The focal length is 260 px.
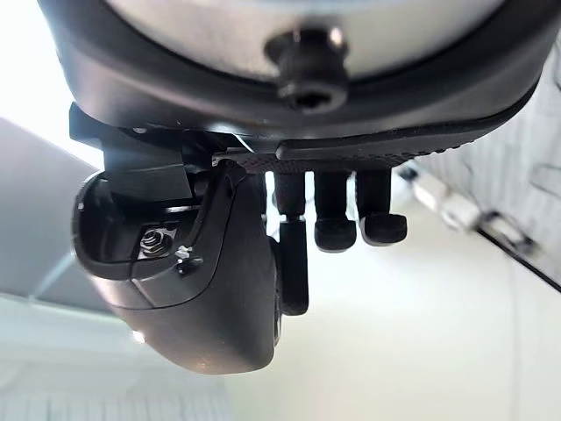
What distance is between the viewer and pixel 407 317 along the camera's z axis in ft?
3.153

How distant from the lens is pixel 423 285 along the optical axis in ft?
3.187

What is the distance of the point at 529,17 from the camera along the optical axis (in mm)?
42

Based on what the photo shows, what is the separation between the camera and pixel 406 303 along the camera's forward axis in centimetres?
98.2

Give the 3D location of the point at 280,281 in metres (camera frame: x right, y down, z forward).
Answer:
(-0.003, 0.033, 0.129)

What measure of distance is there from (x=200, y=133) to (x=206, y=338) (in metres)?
0.050

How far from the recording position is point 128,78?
4.4 cm

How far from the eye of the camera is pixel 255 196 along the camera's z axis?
7.7 cm

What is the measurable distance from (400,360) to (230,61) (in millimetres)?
1098

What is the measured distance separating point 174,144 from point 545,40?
7.0 centimetres

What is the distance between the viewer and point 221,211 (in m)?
0.061

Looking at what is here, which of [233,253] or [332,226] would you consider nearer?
[233,253]

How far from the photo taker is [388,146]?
0.066 meters

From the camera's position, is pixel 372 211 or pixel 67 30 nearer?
pixel 67 30

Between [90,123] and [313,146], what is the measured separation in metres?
0.050

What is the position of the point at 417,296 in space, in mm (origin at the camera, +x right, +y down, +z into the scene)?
(481, 300, 969)

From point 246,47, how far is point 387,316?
1114 mm

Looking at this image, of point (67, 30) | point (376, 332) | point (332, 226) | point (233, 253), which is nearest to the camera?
point (67, 30)

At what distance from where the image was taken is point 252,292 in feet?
0.241

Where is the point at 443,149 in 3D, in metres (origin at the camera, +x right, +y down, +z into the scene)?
(0.044, -0.018, 0.075)

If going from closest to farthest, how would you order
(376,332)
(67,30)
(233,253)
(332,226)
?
(67,30) → (233,253) → (332,226) → (376,332)

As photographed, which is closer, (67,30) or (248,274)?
(67,30)

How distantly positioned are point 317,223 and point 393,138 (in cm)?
8.4
